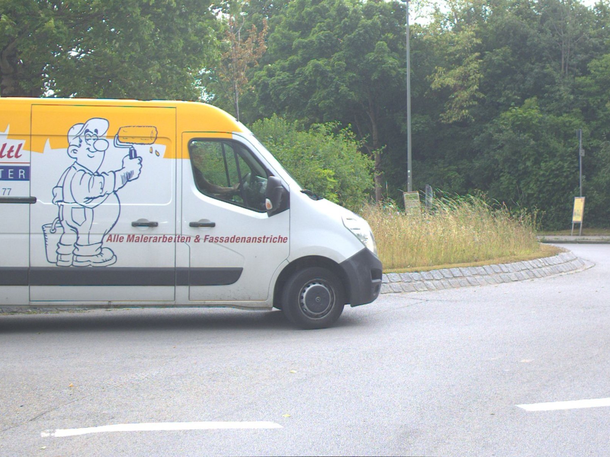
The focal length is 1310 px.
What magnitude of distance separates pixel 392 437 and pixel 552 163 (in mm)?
36916

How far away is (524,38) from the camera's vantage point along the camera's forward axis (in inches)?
1813

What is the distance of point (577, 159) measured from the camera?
143ft

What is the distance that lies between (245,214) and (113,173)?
4.62 ft

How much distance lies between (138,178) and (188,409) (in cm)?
474

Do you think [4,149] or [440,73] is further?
[440,73]

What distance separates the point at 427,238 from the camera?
20.2 m

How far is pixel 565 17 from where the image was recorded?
46372 mm

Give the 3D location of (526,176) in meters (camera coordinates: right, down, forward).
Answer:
(7.53, -1.75, 44.31)

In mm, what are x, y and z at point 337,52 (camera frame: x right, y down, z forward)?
(1242, -6589, 49120)

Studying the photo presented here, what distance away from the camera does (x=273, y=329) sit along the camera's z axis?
1390 cm

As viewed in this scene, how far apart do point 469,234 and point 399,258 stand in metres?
2.51

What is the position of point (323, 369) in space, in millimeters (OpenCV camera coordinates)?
(152, 1174, 10905)

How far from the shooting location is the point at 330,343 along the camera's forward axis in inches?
500

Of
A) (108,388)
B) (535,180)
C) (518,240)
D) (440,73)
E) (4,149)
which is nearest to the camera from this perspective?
(108,388)

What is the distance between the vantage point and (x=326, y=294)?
45.1ft

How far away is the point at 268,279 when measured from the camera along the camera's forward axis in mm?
13988

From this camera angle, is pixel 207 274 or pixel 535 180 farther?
pixel 535 180

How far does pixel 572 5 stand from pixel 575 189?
724 centimetres

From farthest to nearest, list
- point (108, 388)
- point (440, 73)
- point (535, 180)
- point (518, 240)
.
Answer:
point (440, 73)
point (535, 180)
point (518, 240)
point (108, 388)

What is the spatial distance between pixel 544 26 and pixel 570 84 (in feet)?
7.54

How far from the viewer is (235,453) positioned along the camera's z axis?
7.63m

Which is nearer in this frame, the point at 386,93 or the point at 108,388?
the point at 108,388
